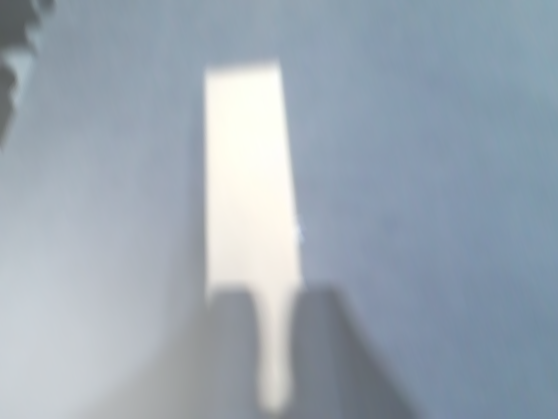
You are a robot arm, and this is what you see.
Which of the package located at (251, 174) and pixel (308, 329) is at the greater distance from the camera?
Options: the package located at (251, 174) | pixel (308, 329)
the package located at (251, 174)

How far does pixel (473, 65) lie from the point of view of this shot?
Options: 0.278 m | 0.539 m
0.539 m

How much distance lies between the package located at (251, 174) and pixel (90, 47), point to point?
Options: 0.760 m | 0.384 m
0.384 m

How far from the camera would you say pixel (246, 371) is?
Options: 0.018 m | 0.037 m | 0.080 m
0.080 m

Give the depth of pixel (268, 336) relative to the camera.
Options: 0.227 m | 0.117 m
0.227 m

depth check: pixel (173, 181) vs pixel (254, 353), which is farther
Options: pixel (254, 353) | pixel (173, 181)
pixel (173, 181)

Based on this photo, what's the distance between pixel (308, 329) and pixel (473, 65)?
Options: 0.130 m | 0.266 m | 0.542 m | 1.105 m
0.542 m

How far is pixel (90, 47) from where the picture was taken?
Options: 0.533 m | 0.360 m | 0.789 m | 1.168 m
0.533 m

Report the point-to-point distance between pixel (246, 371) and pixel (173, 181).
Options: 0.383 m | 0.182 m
0.383 m

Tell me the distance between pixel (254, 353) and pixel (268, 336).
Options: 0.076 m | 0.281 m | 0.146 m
0.146 m

